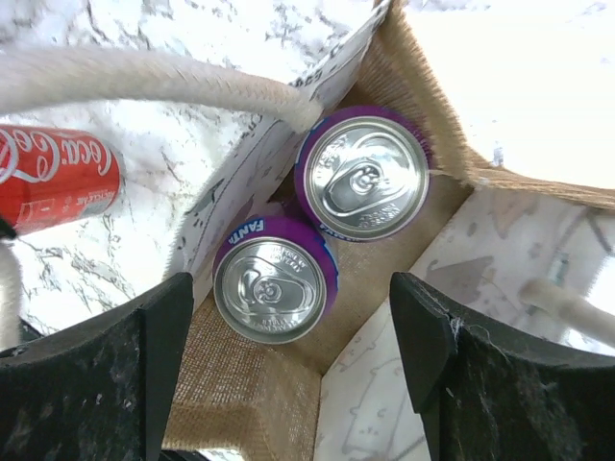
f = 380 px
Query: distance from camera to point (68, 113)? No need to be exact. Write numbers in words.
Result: two hundred eighty-two millimetres
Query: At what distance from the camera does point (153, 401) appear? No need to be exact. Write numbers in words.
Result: one hundred eight millimetres
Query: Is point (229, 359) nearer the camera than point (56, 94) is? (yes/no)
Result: no
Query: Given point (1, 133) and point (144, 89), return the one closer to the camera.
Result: point (144, 89)
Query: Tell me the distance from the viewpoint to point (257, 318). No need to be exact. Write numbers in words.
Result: one hundred eighty-two millimetres
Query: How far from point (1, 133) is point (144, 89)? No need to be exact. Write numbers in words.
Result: one hundred seventy-five millimetres
